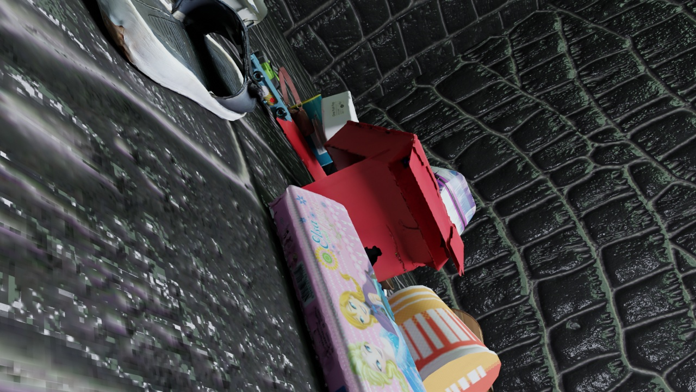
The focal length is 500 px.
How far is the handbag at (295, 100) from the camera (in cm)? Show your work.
Opposite edges: (278, 68), (308, 136)
Real size ≈ 12.6 cm
Size in the image = √((308 − 278)² + (136 − 68)²) = 74 px
Depth = focal length × real size / size in the image = 500 × 12.6 / 74 = 85.1 cm
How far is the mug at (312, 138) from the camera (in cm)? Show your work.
Opposite edges: (311, 97), (322, 167)
Real size ≈ 13.2 cm
Size in the image = √((322 − 311)² + (167 − 97)²) = 71 px
Depth = focal length × real size / size in the image = 500 × 13.2 / 71 = 93.0 cm
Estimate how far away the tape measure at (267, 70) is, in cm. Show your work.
Opposite edges: (255, 50), (279, 88)
Real size ≈ 7.8 cm
Size in the image = √((279 − 255)² + (88 − 50)²) = 45 px
Depth = focal length × real size / size in the image = 500 × 7.8 / 45 = 86.7 cm
